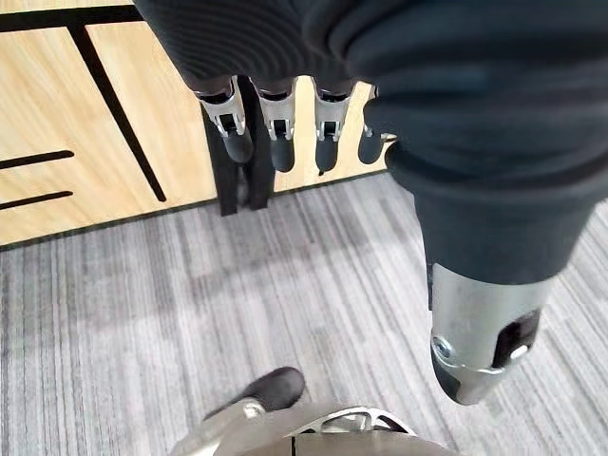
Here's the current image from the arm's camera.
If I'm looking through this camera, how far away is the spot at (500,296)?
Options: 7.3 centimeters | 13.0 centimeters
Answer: 7.3 centimeters
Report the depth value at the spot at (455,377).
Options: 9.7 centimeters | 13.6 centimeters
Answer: 9.7 centimeters
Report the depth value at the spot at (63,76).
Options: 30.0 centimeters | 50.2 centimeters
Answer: 30.0 centimeters
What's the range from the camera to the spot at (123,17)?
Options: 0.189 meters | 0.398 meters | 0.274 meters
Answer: 0.274 meters
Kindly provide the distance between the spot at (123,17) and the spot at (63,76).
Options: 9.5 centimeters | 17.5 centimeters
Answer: 9.5 centimeters
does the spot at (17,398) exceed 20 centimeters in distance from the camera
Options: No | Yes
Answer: Yes
